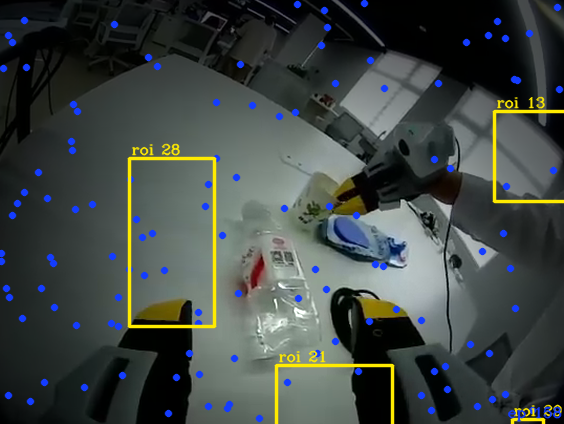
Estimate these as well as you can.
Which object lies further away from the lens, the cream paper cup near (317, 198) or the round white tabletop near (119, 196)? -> The cream paper cup.
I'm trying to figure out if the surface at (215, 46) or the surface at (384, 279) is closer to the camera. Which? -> The surface at (384, 279).
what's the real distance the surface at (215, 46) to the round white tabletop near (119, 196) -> 267.9 centimetres.
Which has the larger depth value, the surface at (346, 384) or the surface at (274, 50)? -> The surface at (274, 50).
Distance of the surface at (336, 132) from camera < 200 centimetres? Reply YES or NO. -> NO.
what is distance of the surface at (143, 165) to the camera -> 24.0 centimetres.
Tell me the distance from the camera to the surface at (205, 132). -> 39.1 centimetres.
